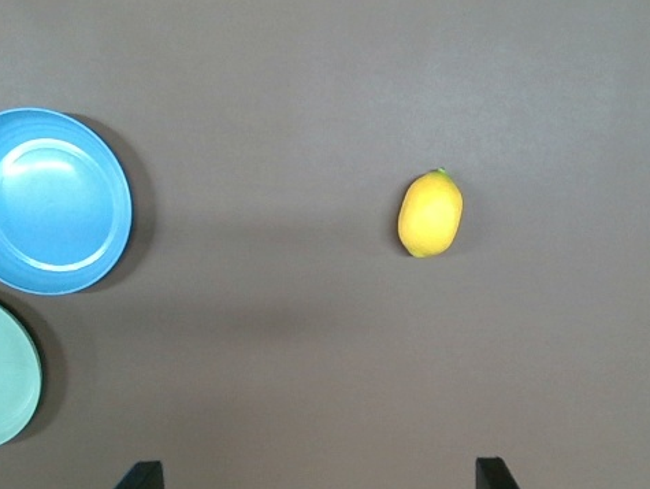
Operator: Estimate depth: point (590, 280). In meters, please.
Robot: The distance between the lens and point (590, 280) is 0.558 m.
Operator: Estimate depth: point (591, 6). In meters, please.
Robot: The distance between the lens and point (591, 6) is 0.521 m.
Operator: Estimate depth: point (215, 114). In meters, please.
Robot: The distance between the lens and point (215, 114) is 0.569 m.
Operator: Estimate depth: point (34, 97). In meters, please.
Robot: The distance between the lens and point (34, 97) is 0.584 m.
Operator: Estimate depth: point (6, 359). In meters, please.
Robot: The distance between the lens and point (6, 359) is 0.620 m.
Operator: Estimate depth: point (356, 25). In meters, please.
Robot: The distance between the lens and point (356, 25) is 0.545 m.
